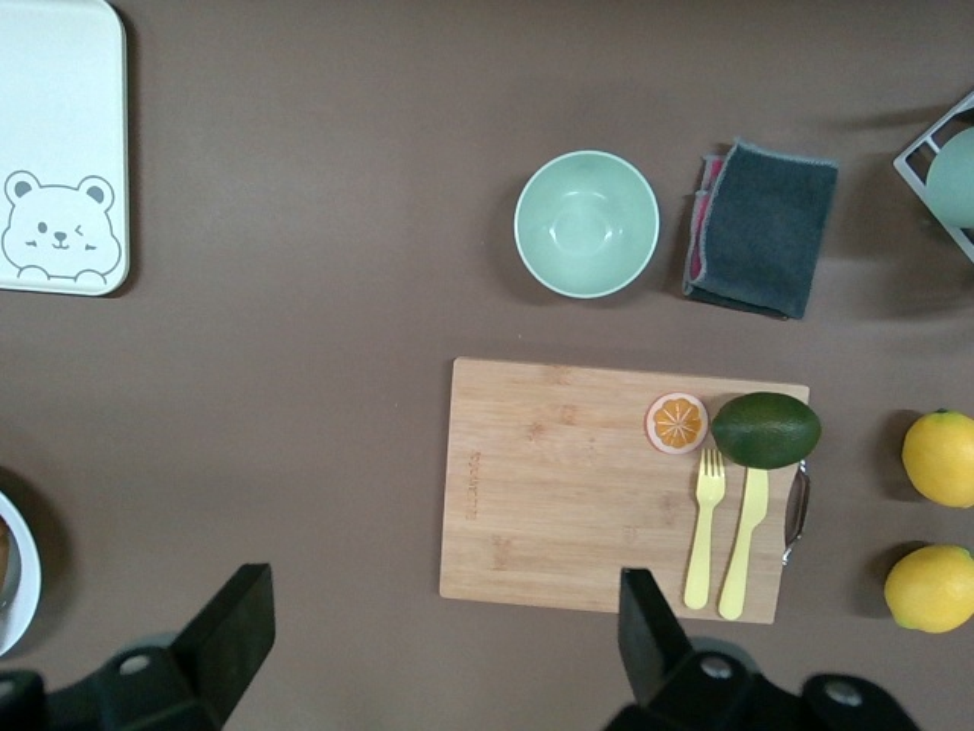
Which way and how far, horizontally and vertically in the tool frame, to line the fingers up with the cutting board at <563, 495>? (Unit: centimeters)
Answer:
Right by 8.4 centimeters, then down by 10.8 centimeters
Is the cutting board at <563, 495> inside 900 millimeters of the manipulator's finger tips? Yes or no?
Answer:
Yes
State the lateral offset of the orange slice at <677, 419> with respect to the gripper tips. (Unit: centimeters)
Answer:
Right by 18.8 centimeters
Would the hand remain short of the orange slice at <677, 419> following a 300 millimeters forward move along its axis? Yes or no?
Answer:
Yes
